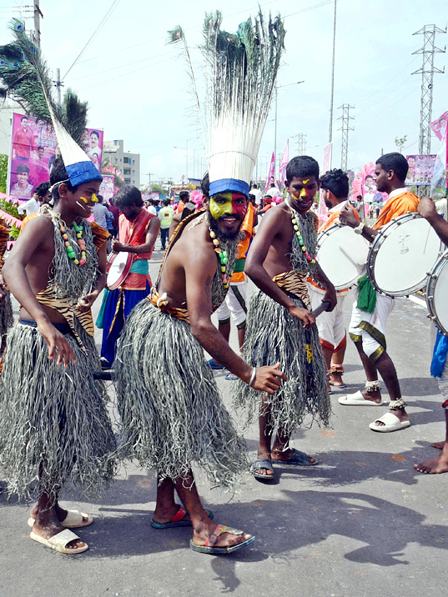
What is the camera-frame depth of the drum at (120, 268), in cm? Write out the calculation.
Edges: (123, 251), (113, 289)
True size across the line of sight ≈ 41.0 cm
Size in pixels = sqrt((123 - 113)^2 + (289 - 251)^2) = 39 px
Focal length ≈ 630 px
Distance = focal length * true size / size in pixels = 630 * 41.0 / 39 = 662.3 cm
